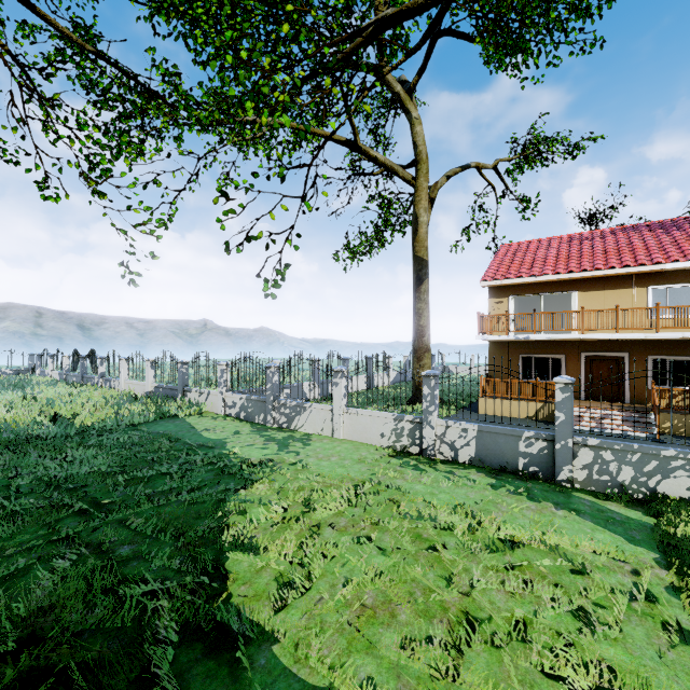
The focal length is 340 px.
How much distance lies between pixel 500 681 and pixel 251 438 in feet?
30.5

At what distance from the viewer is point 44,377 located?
28953mm

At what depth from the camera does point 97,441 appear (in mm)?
10406

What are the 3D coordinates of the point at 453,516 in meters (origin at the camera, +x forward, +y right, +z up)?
(5.92, 1.86, -2.95)

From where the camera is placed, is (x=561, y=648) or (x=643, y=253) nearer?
(x=561, y=648)

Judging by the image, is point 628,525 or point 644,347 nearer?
point 628,525

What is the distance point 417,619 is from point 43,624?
3811 millimetres

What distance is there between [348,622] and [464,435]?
647cm

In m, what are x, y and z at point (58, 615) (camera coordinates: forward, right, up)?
(3.80, -3.15, -2.97)

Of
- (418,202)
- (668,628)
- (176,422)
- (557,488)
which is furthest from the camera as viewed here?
(418,202)

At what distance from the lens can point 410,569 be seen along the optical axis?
4496 mm

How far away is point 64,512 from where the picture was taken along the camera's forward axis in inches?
236

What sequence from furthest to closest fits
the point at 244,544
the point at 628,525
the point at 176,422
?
the point at 176,422, the point at 628,525, the point at 244,544

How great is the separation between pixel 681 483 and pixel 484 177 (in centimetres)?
2102

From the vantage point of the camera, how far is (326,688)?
9.85 ft

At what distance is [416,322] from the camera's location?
737 inches

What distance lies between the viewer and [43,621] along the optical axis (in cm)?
340

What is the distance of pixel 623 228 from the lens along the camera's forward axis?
1911 cm

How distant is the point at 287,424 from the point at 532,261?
50.4ft

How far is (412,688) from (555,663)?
1.42m

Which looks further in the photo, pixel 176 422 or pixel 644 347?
pixel 644 347

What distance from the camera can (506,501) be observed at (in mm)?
6664

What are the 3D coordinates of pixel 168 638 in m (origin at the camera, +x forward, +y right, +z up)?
(3.50, -1.79, -2.98)
